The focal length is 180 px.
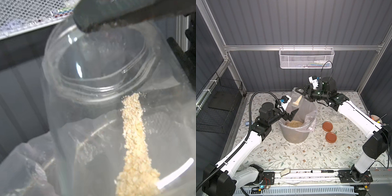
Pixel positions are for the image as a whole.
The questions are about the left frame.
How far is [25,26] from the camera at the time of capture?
0.325 meters

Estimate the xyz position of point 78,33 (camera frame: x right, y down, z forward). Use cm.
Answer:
(-0.8, -2.6, 8.4)

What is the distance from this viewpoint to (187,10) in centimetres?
6.5

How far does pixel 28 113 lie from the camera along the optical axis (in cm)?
50.9

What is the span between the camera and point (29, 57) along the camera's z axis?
0.471 metres

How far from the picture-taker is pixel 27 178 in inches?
6.09

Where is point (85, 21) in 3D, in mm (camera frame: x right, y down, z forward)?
(-4, -30, 80)

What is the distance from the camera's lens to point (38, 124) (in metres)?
0.534

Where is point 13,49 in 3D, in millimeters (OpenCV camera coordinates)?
(-178, -100, 451)

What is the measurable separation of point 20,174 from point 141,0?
152mm

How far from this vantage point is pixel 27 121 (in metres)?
0.514

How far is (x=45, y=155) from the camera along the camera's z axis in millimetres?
168

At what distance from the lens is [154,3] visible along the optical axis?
6.5cm
